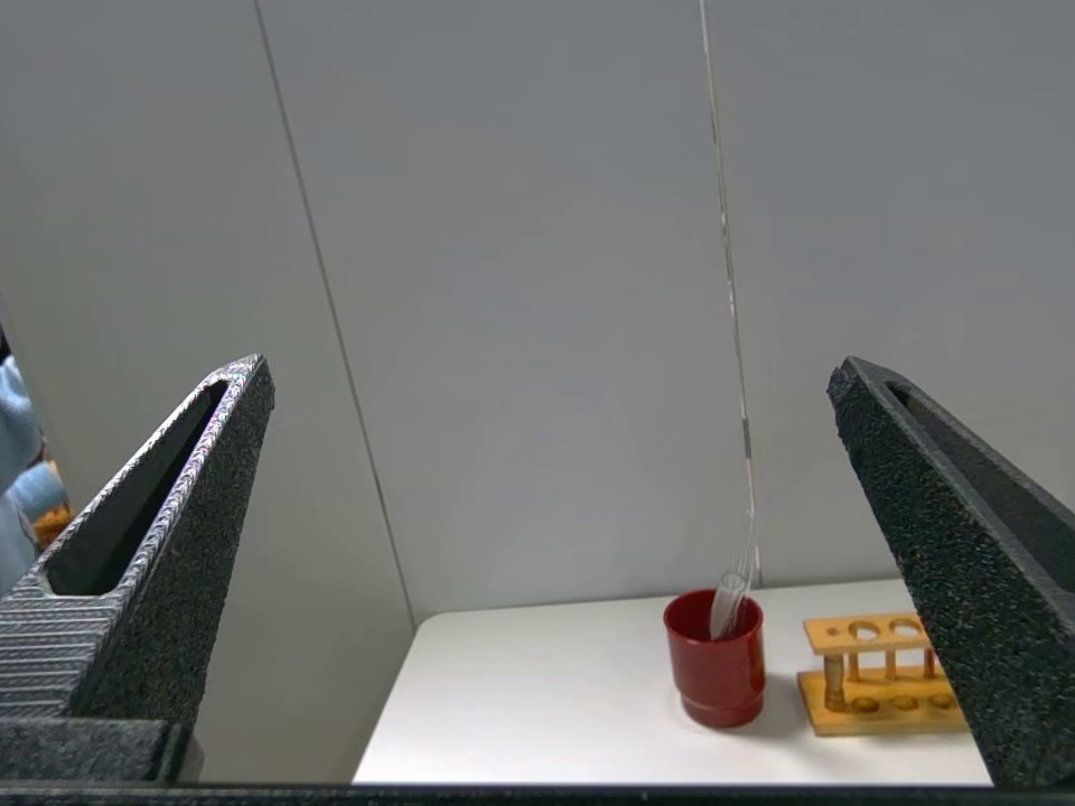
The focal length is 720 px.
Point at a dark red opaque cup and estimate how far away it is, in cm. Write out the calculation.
Position in the image: (717, 667)
Edge pixels: (671, 660), (762, 655)
Size in the image = sqrt((762 - 671)^2 + (660 - 655)^2) = 91 px
Real size ≈ 7.4 cm
Depth = focal length * real size / size in the image = 720 * 7.4 / 91 = 58.5 cm
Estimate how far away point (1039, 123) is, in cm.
59.0
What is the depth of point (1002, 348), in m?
0.663
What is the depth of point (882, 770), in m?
0.525
